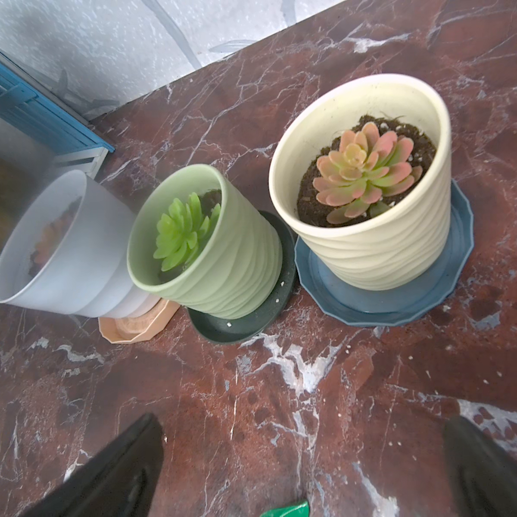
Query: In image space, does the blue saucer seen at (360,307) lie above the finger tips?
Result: Yes.
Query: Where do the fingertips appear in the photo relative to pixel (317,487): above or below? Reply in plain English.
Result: The fingertips appear above pixel (317,487) in the photo.
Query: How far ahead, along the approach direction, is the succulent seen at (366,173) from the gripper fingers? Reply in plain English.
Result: It's 11.3 cm.
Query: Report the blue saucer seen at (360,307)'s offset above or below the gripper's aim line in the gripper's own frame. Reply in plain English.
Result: Shift 4.4 cm down.
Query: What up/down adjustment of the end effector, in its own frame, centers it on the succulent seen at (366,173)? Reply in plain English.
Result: Move 5.4 cm up.
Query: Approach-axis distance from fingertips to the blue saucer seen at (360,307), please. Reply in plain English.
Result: Roughly 12.6 cm.
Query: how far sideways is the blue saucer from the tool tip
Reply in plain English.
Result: About 4.5 cm to the right.
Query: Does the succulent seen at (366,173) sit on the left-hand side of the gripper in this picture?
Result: no
